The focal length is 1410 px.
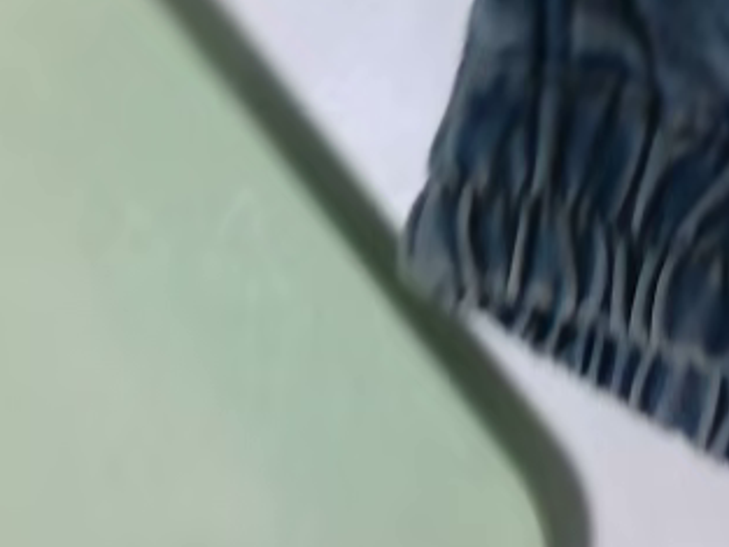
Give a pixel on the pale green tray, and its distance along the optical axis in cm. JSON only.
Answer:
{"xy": [5, 252], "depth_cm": 34.2}

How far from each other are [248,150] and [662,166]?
104 millimetres

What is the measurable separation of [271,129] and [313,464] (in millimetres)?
77

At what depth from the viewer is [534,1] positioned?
240 millimetres

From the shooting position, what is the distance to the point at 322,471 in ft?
1.060

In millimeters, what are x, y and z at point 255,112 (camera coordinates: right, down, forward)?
(-24, -36, 314)

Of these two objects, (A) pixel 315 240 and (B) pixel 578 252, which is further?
(A) pixel 315 240

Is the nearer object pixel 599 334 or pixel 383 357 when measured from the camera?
pixel 599 334

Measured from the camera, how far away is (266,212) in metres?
0.317

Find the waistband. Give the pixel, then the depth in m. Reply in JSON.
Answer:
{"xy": [725, 322], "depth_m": 0.246}

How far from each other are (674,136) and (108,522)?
17.2 cm

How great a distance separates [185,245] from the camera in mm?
325

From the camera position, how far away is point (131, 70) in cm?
32.3

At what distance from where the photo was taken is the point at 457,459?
31.1 centimetres

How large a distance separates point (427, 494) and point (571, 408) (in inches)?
1.49

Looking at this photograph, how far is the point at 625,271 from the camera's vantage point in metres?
0.247

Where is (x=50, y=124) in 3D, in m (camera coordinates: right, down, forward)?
(-0.074, -0.035, 0.332)

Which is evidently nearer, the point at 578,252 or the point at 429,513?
the point at 578,252

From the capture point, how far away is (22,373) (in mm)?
346
